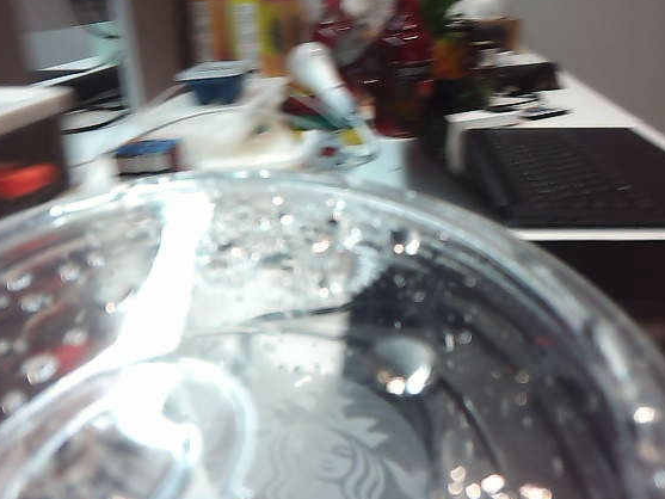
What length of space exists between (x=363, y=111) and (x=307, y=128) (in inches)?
3.91

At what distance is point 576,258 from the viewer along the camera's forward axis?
1.384 ft

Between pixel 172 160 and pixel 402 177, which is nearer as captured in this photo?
pixel 172 160

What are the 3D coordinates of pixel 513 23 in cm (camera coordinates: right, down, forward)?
(45.9, -57.2, 136.4)

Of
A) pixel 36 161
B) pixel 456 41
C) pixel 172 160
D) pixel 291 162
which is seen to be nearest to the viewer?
pixel 36 161

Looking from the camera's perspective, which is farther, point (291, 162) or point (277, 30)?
point (277, 30)

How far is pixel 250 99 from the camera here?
64.2 centimetres

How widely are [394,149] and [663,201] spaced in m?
0.323

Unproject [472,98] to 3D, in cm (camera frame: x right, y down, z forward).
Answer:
(21.2, -23.0, 82.0)

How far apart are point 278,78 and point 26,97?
52.9cm

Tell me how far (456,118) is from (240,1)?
34.6cm

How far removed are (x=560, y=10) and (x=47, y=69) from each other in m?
1.451

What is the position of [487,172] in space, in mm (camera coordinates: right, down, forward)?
(165, -82, 573)

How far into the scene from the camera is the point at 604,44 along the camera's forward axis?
1752 mm

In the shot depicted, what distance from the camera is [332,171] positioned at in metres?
0.638

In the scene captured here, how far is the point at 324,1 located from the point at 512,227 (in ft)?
1.977

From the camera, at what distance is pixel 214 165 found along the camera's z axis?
0.580 m

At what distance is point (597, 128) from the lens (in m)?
0.724

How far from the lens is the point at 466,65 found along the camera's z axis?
849 mm

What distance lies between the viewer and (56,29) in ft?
3.056

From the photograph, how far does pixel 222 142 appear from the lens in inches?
23.15

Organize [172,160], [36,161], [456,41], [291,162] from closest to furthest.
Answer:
[36,161] → [172,160] → [291,162] → [456,41]

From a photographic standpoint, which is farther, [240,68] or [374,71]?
[374,71]
